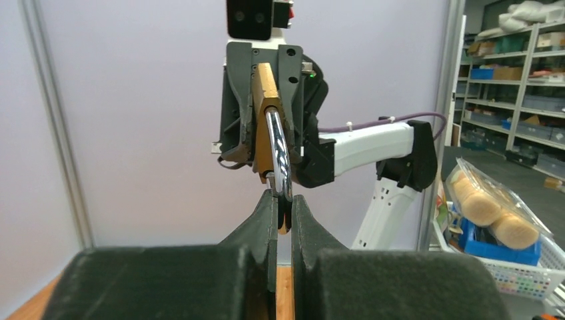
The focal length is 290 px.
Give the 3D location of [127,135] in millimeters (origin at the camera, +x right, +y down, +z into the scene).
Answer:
(-444, -78, 793)

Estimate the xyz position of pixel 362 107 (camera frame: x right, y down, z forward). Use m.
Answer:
(0.187, -0.139, 0.724)

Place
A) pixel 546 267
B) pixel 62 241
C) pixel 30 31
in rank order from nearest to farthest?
pixel 546 267
pixel 30 31
pixel 62 241

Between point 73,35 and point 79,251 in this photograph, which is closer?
point 73,35

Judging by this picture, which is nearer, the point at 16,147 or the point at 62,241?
the point at 16,147

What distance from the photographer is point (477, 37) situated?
134.79 inches

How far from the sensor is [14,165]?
67.3cm

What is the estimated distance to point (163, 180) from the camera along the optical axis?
32.68 inches

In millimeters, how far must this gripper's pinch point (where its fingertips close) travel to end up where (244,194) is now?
700

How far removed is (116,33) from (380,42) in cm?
65.0

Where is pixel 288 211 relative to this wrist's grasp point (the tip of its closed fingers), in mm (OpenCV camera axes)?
(1, 3, -19)

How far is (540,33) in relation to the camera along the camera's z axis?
2966mm

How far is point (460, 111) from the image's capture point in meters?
4.514

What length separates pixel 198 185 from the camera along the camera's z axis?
0.831 m

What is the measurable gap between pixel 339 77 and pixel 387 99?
0.131 metres

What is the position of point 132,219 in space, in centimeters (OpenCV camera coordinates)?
(-47.4, 17.3, 87.2)

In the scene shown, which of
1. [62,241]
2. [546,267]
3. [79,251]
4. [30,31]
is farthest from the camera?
[79,251]

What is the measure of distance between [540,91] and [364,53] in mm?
4466

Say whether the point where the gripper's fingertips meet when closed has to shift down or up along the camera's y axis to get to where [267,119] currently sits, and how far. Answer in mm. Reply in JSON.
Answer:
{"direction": "up", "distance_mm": 42}

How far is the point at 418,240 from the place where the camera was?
2.737 feet

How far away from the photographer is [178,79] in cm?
74.4

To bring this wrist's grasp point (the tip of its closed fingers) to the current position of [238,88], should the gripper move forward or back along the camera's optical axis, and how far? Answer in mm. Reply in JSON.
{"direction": "forward", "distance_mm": 59}

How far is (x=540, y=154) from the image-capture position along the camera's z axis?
12.170ft

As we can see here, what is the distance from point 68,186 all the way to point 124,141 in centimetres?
21.8

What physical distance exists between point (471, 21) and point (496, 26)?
302 mm

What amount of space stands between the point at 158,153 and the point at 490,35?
3963 millimetres

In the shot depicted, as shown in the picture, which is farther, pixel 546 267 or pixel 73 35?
pixel 73 35
